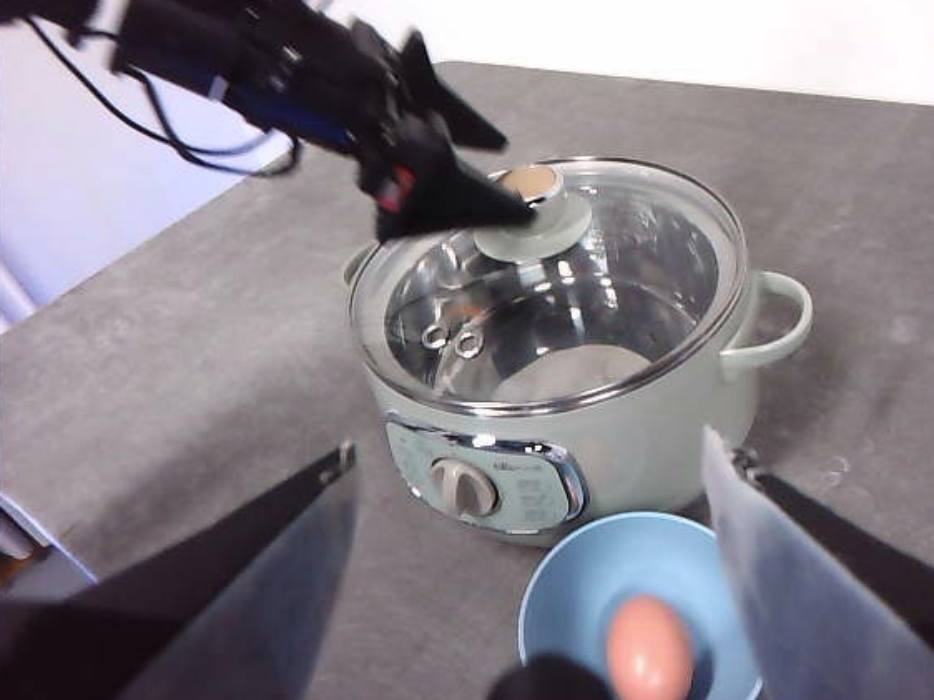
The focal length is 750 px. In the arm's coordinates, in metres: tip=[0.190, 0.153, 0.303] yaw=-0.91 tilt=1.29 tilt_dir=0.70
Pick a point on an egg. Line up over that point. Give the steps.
Egg: at (652, 660)
Where the gripper would land: below the image
Gap right in the image ~ 0.019 m
Gap up in the image ~ 0.096 m
Image right, in the arm's axes = (cos(yaw), sin(yaw)) = (cos(-0.91), sin(-0.91)) = (0.614, -0.790)
Image up, in the arm's axes = (-sin(yaw), cos(yaw)) = (0.790, 0.614)
Move = gap right * image right + gap up * image up = 0.019 * (0.614, -0.790) + 0.096 * (0.790, 0.614) = (0.088, 0.044) m
New position = tip + move = (0.190, 0.153) + (0.088, 0.044) = (0.278, 0.197) m
Distance to move = sqrt(0.088**2 + 0.044**2) = 0.098 m
Lined up already (within 0.02 m)? 0.098 >= 0.02, so no
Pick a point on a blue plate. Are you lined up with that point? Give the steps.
Blue plate: at (559, 584)
Where the gripper would land: below the image
Gap right in the image ~ -0.024 m
Gap up in the image ~ 0.138 m
Image right, in the arm's axes = (cos(yaw), sin(yaw)) = (cos(-0.91), sin(-0.91)) = (0.614, -0.790)
Image up, in the arm's axes = (-sin(yaw), cos(yaw)) = (0.790, 0.614)
Move = gap right * image right + gap up * image up = -0.024 * (0.614, -0.790) + 0.138 * (0.790, 0.614) = (0.094, 0.104) m
New position = tip + move = (0.190, 0.153) + (0.094, 0.104) = (0.284, 0.257) m
Distance to move = sqrt(0.094**2 + 0.104**2) = 0.140 m
Lined up (within 0.02 m)? 0.140 >= 0.02, so no
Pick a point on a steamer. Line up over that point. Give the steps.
Steamer: at (658, 421)
Where the gripper would land: below the image
Gap right in the image ~ 0.037 m
Gap up in the image ~ 0.183 m
Image right, in the arm's axes = (cos(yaw), sin(yaw)) = (cos(-0.91), sin(-0.91)) = (0.614, -0.790)
Image up, in the arm's axes = (-sin(yaw), cos(yaw)) = (0.790, 0.614)
Move = gap right * image right + gap up * image up = 0.037 * (0.614, -0.790) + 0.183 * (0.790, 0.614) = (0.167, 0.083) m
New position = tip + move = (0.190, 0.153) + (0.167, 0.083) = (0.357, 0.236) m
Distance to move = sqrt(0.167**2 + 0.083**2) = 0.186 m
Lined up already (within 0.02 m)? 0.186 >= 0.02, so no
